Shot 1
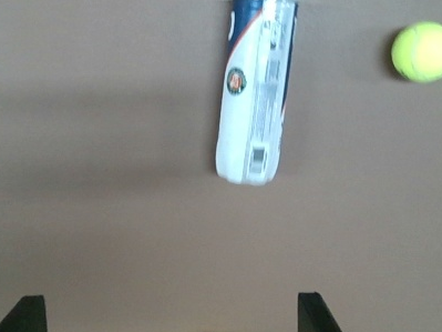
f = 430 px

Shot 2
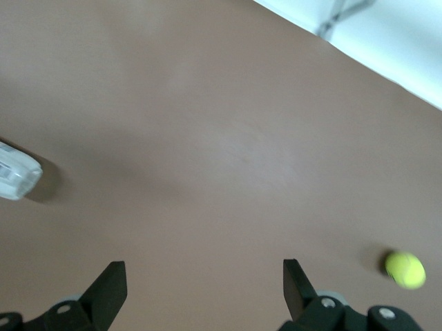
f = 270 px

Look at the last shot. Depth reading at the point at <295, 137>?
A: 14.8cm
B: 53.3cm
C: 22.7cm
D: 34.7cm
B
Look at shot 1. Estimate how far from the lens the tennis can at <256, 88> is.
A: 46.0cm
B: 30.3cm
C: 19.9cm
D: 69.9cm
A
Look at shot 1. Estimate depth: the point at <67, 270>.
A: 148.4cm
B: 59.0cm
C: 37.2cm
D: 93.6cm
B
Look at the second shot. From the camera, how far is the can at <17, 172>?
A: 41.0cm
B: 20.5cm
A
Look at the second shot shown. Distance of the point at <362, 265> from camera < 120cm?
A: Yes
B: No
A
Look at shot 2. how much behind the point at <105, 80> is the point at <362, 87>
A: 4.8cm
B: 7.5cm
B
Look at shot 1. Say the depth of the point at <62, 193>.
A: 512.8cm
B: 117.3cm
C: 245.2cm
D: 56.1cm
D
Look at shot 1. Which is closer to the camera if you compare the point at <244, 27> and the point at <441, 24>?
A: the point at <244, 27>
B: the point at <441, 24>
A
